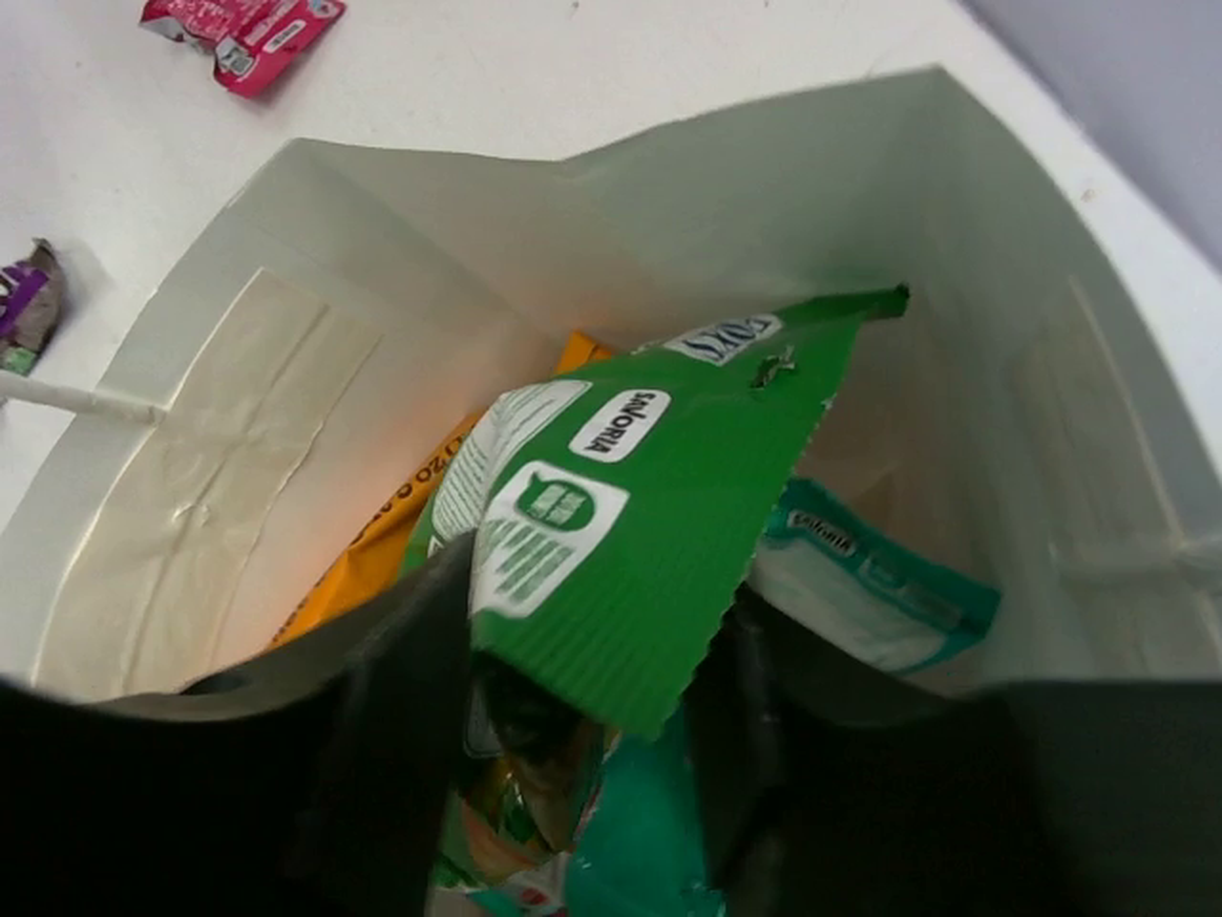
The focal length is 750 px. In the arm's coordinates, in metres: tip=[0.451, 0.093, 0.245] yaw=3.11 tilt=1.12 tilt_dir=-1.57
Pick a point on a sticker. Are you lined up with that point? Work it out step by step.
Sticker: pixel (631, 415)
Spot straight below the gripper: (580, 552)
Gap right in the picture ≈ 0.011 m
Gap up in the picture ≈ 0.021 m
Picture right, in the arm's axes = (cos(yaw), sin(yaw)) = (cos(3.11), sin(3.11)) = (-1.000, 0.032)
Picture up, in the arm's axes = (-sin(yaw), cos(yaw)) = (-0.032, -1.000)
Move = gap right * picture right + gap up * picture up = 0.011 * (-1.000, 0.032) + 0.021 * (-0.032, -1.000) = (-0.012, -0.021) m
Target = tip + move = (0.451, 0.093) + (-0.012, -0.021) = (0.439, 0.072) m
Length of the move = sqrt((-0.012)^2 + (-0.021)^2) = 0.024 m
Lined up (within 0.02 m)? 0.024 >= 0.02, so no
